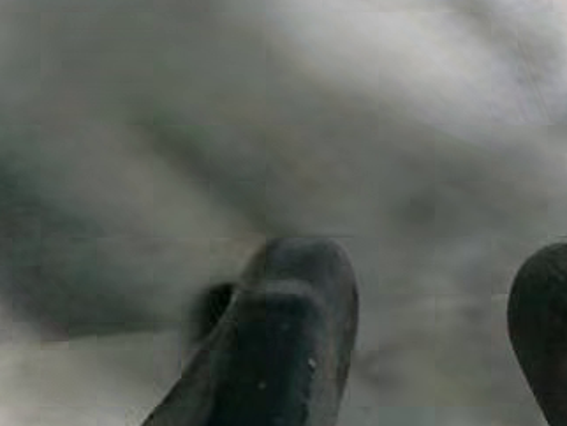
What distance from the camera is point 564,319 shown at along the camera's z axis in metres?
0.079

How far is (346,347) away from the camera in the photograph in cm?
8.6

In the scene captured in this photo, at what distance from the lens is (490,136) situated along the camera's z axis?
0.649 meters

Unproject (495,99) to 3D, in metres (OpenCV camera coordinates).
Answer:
(0.200, -0.106, 0.652)

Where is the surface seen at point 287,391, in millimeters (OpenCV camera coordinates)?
(1, 16, 64)

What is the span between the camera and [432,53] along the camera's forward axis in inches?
25.66

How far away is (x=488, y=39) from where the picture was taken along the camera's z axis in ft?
2.147

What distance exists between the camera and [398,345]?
2.045 feet

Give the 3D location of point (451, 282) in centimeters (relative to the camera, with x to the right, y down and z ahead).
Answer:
(15.4, 6.4, 63.8)

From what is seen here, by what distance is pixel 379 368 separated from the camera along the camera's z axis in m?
0.615

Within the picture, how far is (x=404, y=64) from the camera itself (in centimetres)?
65.0

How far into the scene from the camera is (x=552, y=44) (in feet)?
2.155
